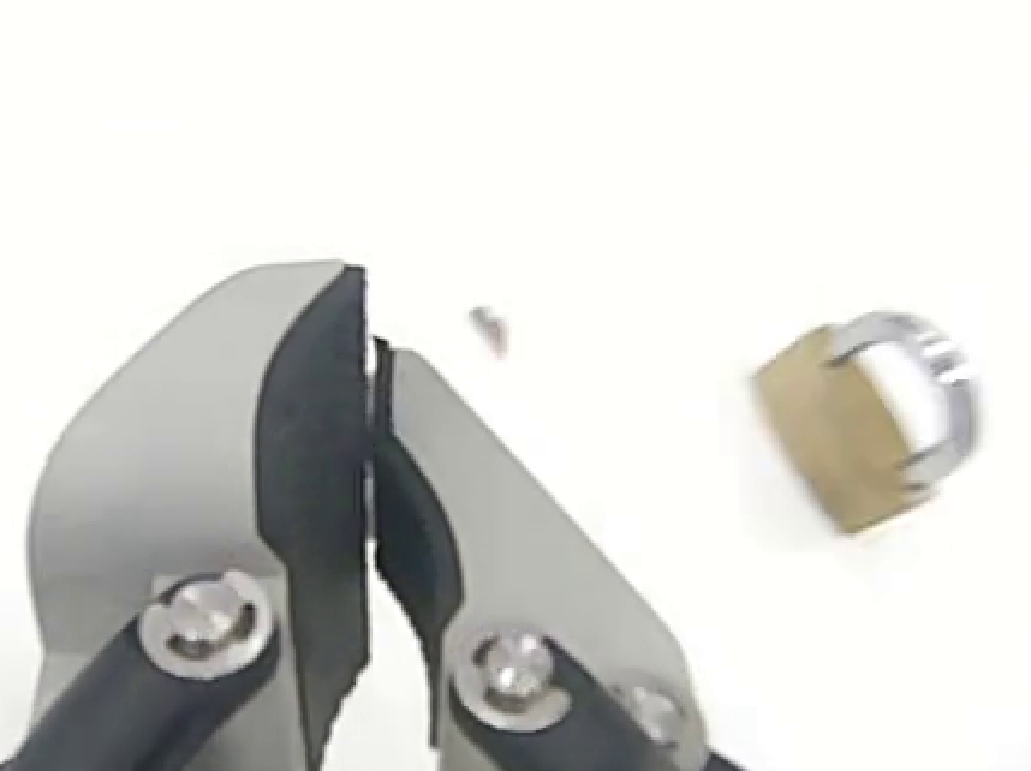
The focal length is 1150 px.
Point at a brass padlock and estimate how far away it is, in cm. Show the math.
Location: (866, 469)
Edge pixels: (827, 327), (931, 494)
Size in pixels = √((931 − 827)² + (494 − 327)²) = 197 px
Actual size ≈ 4.1 cm
Depth = focal length × actual size / size in pixels = 1150 × 4.1 / 197 = 23.9 cm
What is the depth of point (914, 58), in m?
0.323
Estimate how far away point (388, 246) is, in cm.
28.5
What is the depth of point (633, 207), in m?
0.297
